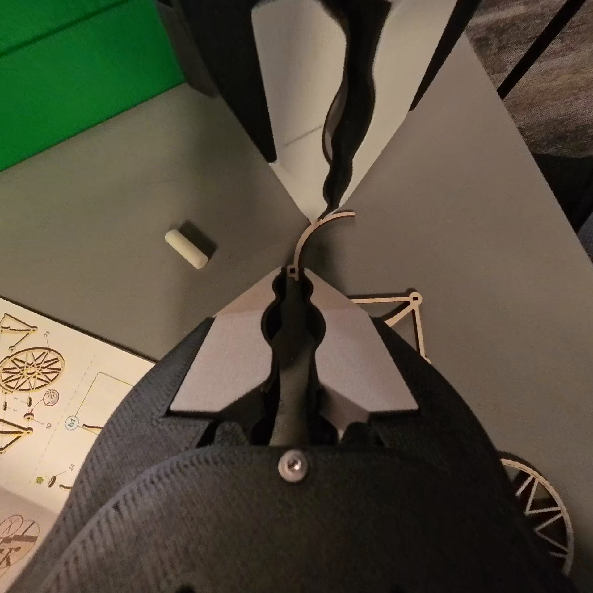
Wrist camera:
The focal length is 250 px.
- distant one of point (232, 419), point (110, 73): Point (110, 73)
- point (35, 311) or point (371, 116) nearer camera: Point (371, 116)
- measured distance point (486, 170) to point (16, 70): 27.5 cm
